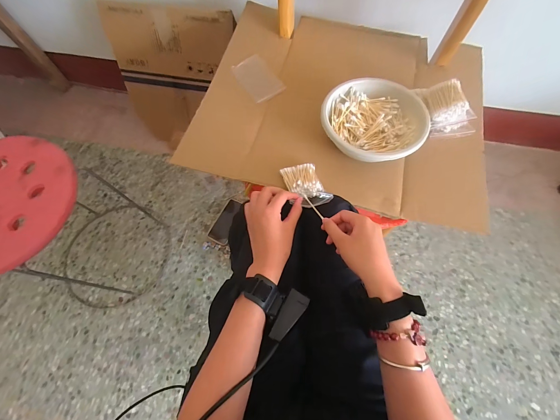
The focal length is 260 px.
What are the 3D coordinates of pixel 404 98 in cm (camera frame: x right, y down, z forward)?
(25.0, -22.4, 52.2)

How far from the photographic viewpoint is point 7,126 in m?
1.11

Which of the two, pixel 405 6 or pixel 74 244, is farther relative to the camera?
pixel 74 244

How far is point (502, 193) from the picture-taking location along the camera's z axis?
99.0 cm

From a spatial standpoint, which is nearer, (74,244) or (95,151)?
(74,244)

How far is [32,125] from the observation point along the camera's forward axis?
1.12 meters

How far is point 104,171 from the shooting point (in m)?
1.04

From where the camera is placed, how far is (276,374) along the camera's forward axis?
34.0 cm

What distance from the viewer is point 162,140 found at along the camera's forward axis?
1.06 metres

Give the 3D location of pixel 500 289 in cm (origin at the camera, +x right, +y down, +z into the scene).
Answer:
(71.1, 25.6, 84.0)

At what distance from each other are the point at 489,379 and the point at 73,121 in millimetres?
1768

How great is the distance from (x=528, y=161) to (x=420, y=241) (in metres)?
0.51

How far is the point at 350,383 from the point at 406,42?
2.480 feet

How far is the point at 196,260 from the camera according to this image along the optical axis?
2.913ft

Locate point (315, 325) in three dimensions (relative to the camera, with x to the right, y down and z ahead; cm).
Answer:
(5.2, 16.9, 38.2)

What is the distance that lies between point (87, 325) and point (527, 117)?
6.624 feet

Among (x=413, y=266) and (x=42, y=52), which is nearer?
(x=413, y=266)

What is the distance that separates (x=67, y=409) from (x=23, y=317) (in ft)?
1.07

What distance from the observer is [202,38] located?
0.77 m

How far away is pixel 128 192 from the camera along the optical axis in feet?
3.29

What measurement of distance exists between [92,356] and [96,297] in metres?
0.17

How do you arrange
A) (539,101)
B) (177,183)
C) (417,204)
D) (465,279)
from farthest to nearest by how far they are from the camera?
(539,101) > (177,183) > (465,279) > (417,204)

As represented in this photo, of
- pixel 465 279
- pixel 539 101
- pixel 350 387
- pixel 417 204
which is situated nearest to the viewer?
pixel 350 387
